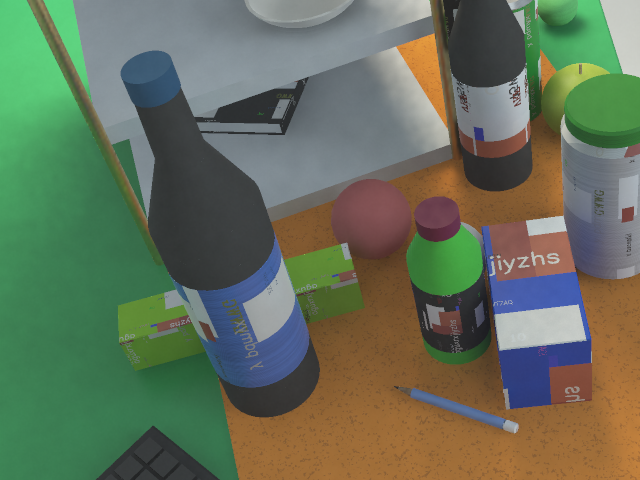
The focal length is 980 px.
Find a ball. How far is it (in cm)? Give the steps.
Location: (371, 218)
Endpoints: (343, 190), (399, 247)
Size in pixels = sqrt((399 - 343)^2 + (247 - 190)^2) = 80 px
Actual size: about 6.5 cm
Depth = focal length * actual size / size in pixels = 980 * 6.5 / 80 = 79.6 cm
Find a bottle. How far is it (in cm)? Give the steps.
Location: (448, 284)
Endpoints: (412, 287), (483, 273)
Size in pixels = sqrt((483 - 412)^2 + (287 - 273)^2) = 72 px
Actual size: about 5.0 cm
Depth = focal length * actual size / size in pixels = 980 * 5.0 / 72 = 68.1 cm
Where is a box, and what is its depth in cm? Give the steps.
Location: (538, 313)
Endpoints: (526, 221), (553, 404)
Size in pixels = sqrt((553 - 526)^2 + (404 - 221)^2) = 185 px
Actual size: about 13.3 cm
Depth = focal length * actual size / size in pixels = 980 * 13.3 / 185 = 70.5 cm
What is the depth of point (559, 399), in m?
0.689
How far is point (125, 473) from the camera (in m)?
0.709
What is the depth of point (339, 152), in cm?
89.9
